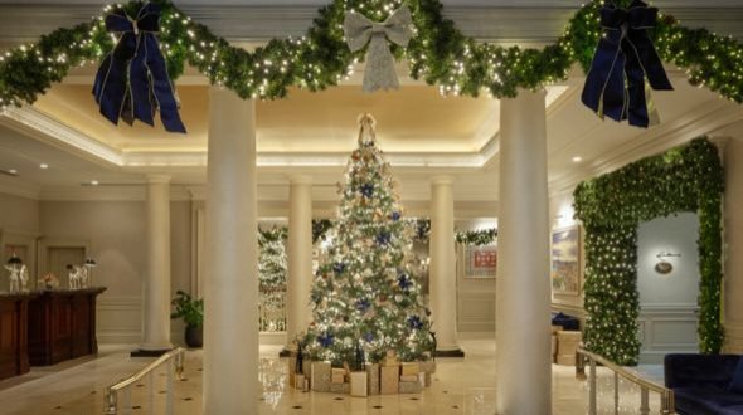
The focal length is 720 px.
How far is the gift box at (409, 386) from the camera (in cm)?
981.2
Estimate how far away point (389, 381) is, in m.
9.695
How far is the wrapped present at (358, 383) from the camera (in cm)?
941.4
